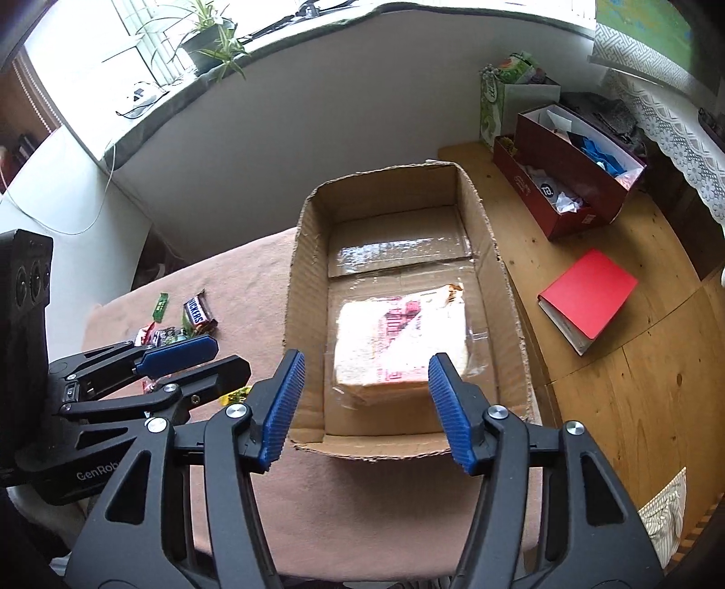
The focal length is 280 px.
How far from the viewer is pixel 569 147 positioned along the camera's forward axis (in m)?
0.408

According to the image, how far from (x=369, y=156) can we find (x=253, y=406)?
781 millimetres

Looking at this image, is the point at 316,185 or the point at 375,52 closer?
the point at 375,52

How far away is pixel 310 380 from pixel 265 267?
0.555 feet

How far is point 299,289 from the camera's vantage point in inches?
9.64

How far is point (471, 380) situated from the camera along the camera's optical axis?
213 mm

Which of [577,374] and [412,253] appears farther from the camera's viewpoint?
[577,374]

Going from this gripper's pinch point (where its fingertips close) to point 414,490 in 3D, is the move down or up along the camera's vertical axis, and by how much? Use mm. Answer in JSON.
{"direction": "down", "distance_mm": 133}

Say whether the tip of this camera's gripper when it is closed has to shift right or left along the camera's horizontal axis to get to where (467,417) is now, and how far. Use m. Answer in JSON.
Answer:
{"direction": "right", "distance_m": 0.030}

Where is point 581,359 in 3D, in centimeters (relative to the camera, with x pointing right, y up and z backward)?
(41.1, -13.9, -39.9)

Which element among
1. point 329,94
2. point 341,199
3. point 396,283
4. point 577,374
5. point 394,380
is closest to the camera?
point 394,380

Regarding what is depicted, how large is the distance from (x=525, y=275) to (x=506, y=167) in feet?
0.993

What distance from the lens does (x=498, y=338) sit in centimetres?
20.6

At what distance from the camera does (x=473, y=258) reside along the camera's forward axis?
26.6cm

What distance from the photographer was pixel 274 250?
0.343 metres

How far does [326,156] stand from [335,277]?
551 mm

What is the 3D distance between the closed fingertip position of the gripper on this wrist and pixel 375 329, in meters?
0.094

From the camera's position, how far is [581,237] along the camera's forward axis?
0.505 metres

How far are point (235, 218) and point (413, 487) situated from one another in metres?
0.889

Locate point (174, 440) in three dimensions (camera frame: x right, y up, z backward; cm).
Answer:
(-5.8, -4.7, -6.0)

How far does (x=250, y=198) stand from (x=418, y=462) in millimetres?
819

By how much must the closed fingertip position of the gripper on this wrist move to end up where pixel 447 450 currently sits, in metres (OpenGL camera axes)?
(0.050, -0.065, -0.017)

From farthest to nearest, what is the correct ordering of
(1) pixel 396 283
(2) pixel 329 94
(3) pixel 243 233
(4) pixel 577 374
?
1. (3) pixel 243 233
2. (2) pixel 329 94
3. (4) pixel 577 374
4. (1) pixel 396 283

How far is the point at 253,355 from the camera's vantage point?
282mm

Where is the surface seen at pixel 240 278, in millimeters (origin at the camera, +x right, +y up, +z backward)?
(-160, 10, -337)

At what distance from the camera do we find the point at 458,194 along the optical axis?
28.2cm

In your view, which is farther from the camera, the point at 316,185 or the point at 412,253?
the point at 316,185
